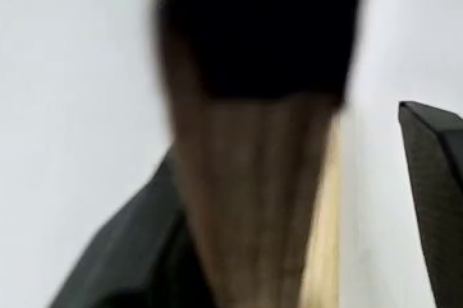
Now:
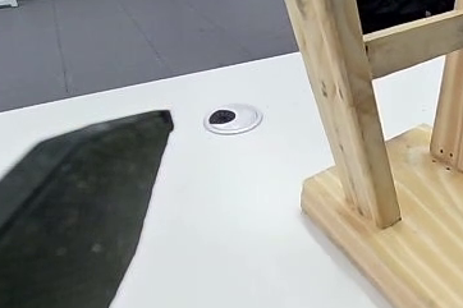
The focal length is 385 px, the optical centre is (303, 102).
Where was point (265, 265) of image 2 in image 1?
out of view
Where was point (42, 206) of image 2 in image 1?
on the gripper
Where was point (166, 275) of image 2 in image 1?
[369, 82]
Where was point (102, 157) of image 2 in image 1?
on the gripper
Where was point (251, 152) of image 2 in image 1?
out of view
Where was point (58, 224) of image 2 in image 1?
on the gripper
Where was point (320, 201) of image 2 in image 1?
out of view
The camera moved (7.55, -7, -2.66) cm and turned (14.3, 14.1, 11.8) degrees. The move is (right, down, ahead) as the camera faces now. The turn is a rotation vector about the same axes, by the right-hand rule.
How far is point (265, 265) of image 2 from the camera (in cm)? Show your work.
In image 1: out of view, so can't triangulate
Estimated depth ≈ 26.0 cm
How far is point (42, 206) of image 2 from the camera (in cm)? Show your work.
In image 1: it moves with the camera, so can't triangulate
Estimated depth ≈ 5.5 cm
